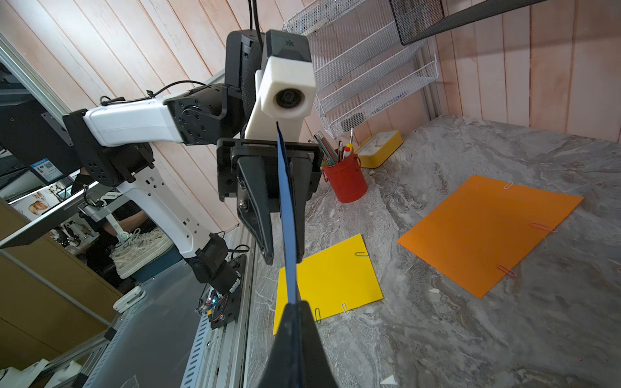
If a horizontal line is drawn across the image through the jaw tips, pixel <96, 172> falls above it.
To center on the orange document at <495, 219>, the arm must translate right.
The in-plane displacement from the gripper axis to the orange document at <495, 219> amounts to 32.3 cm right and 11.0 cm down.
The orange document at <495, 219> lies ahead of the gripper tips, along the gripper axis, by 24.1 cm.
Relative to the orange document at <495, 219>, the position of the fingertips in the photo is lower.
